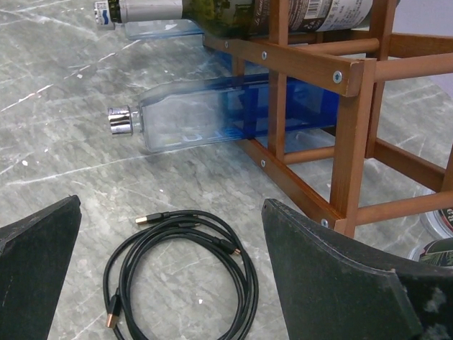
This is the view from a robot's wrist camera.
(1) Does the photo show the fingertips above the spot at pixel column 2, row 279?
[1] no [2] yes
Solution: 2
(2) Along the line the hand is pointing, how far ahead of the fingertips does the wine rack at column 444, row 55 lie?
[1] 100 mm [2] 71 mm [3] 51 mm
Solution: 1
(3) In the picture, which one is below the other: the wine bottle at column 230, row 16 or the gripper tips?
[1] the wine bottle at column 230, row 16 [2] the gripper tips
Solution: 2
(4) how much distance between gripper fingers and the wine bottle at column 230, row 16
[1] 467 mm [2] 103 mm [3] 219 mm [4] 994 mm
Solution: 3
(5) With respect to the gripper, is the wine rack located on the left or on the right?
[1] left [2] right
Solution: 2
